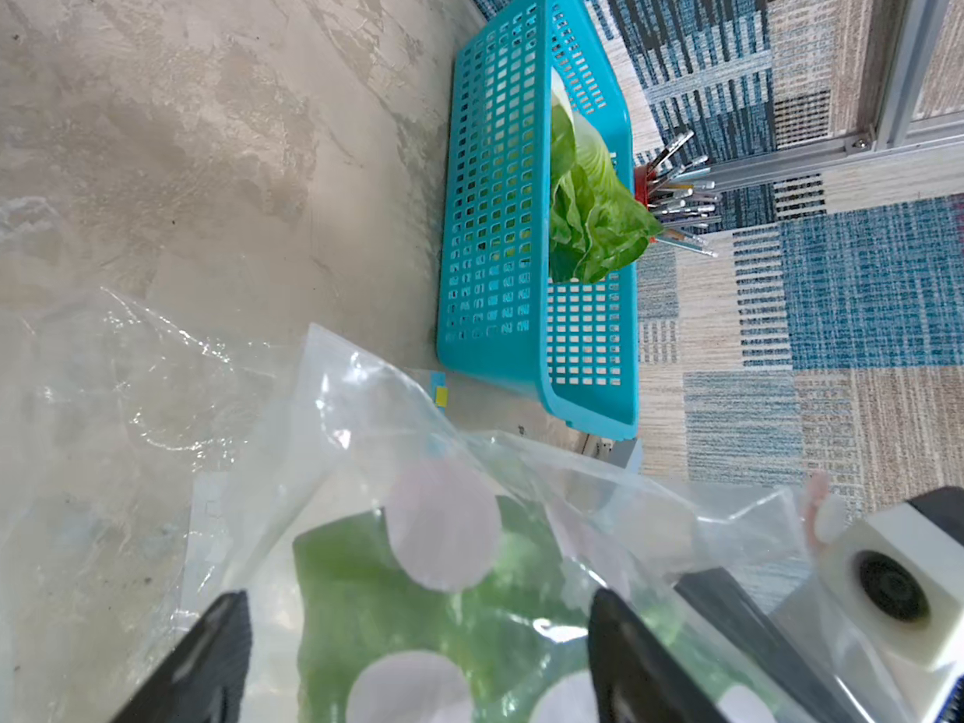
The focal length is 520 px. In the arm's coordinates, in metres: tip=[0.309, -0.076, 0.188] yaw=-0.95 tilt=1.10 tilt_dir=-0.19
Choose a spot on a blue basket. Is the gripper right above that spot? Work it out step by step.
Blue basket: pixel (498, 226)
Spot straight below the gripper: (34, 518)
Offset right in the image ≈ 0.251 m
Offset up in the image ≈ 0.165 m
Image right, in the arm's axes = (cos(yaw), sin(yaw)) = (cos(-0.95), sin(-0.95)) = (0.582, -0.813)
Image up, in the arm's axes = (-sin(yaw), cos(yaw)) = (0.813, 0.582)
Move = offset right · image right + offset up · image up = 0.251 · (0.582, -0.813) + 0.165 · (0.813, 0.582) = (0.280, -0.108) m
New position = tip + move = (0.309, -0.076) + (0.280, -0.108) = (0.589, -0.184) m
Length of the move = √(0.280² + (-0.108)²) = 0.300 m
Lined up (within 0.02 m)? 0.300 ≥ 0.02, so no
